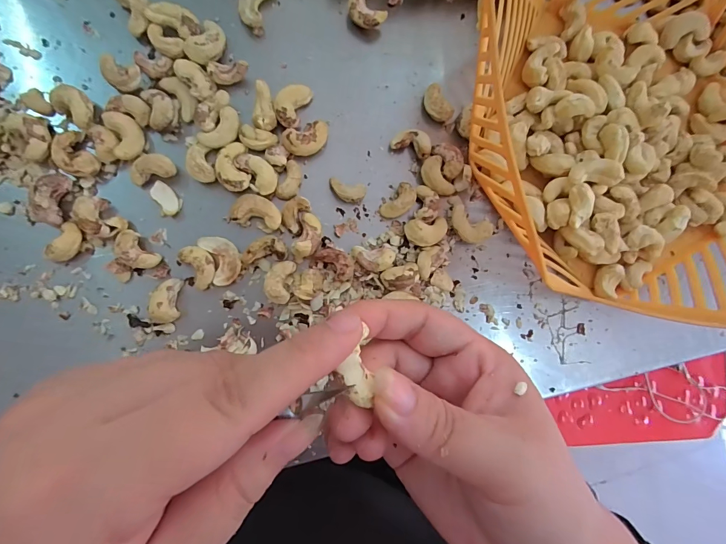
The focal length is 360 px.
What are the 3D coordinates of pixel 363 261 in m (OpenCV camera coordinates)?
(0.001, -0.006, 0.210)

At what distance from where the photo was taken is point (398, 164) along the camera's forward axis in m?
0.225

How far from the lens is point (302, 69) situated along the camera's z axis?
8.70 inches

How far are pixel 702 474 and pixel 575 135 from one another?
4.955ft

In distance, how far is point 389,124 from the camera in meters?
0.225

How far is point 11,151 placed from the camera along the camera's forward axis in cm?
19.3

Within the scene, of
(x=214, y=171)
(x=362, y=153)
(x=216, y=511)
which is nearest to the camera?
(x=216, y=511)

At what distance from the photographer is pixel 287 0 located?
0.725ft

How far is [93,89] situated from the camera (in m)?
0.206

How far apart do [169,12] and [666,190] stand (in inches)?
12.10

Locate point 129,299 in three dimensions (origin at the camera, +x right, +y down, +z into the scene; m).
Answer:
(-0.128, 0.015, 0.199)

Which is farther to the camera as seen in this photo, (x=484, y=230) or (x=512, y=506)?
(x=484, y=230)

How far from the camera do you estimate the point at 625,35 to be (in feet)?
0.785

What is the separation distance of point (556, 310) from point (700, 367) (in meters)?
0.417

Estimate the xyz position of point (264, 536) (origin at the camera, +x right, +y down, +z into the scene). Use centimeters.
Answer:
(-6.5, 17.3, 23.9)

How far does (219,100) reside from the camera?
20.3 cm

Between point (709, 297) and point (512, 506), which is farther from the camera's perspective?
point (709, 297)

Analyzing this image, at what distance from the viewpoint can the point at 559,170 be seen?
0.709ft

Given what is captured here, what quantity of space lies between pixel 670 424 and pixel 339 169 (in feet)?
1.786

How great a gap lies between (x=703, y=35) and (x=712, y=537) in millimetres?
1649

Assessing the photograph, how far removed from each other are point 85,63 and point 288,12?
0.119 m

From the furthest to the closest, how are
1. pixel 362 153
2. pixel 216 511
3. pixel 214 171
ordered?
pixel 362 153 > pixel 214 171 > pixel 216 511
